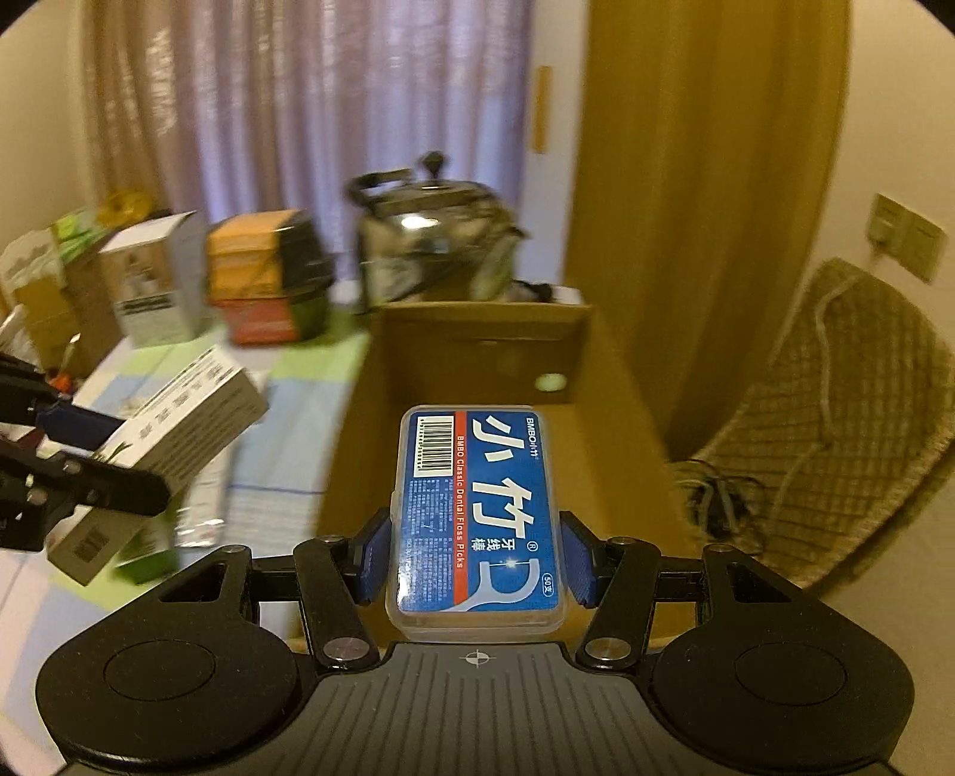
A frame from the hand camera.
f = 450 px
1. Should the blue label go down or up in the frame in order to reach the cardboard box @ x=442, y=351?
up
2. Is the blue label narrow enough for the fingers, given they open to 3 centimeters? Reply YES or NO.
NO
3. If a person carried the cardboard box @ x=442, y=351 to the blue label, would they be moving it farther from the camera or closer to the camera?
closer
